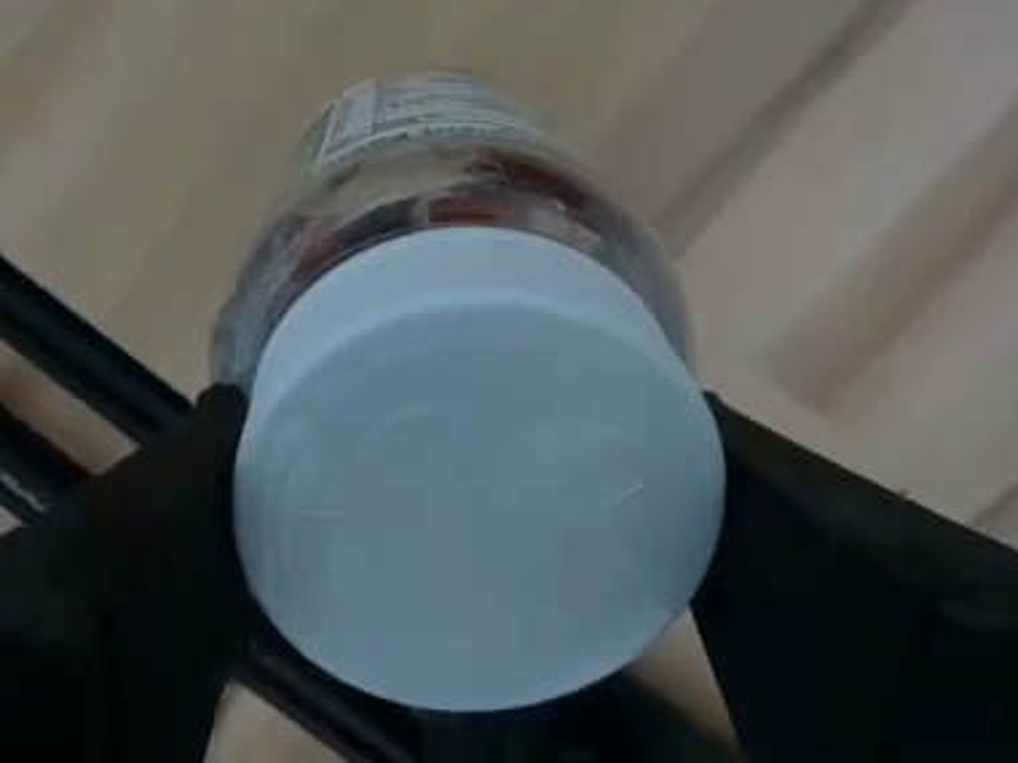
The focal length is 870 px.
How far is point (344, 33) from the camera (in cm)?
22.6
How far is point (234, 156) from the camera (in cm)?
23.8
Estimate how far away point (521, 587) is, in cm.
8.7
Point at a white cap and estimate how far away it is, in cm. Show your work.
Pixel: (483, 464)
Endpoints: (237, 468), (721, 468)
Apparent span = 721 - 237 = 484 px
Actual span ≈ 4.8 cm
Distance from the camera = focal length × actual span / apparent span = 870 × 4.8 / 484 = 8.6 cm
